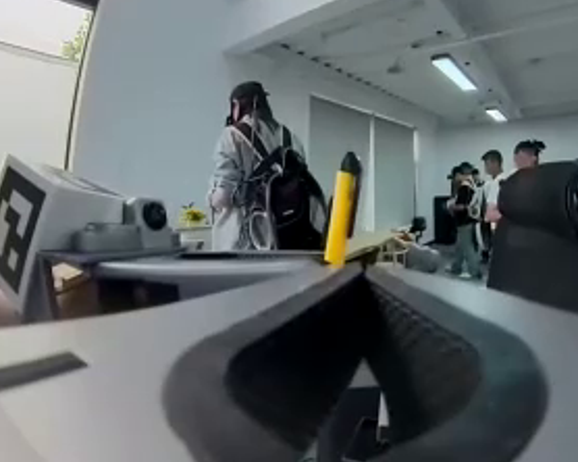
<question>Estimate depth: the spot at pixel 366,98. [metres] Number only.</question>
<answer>4.036</answer>
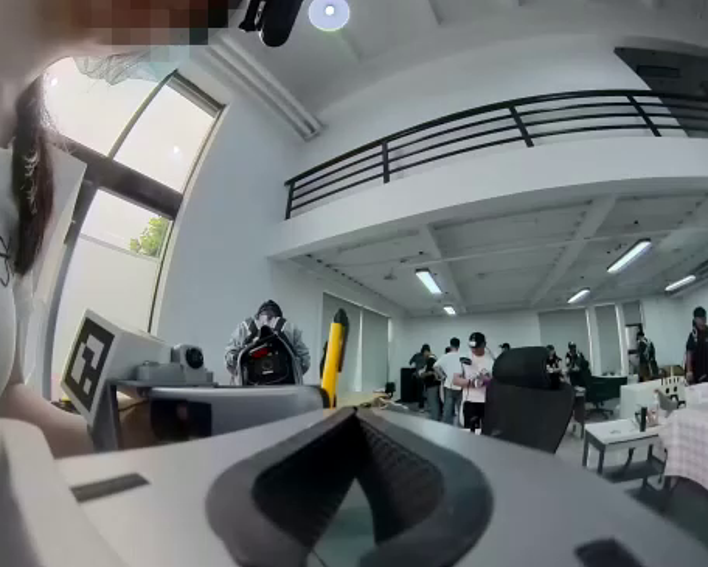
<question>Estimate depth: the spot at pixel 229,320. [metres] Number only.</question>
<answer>2.426</answer>
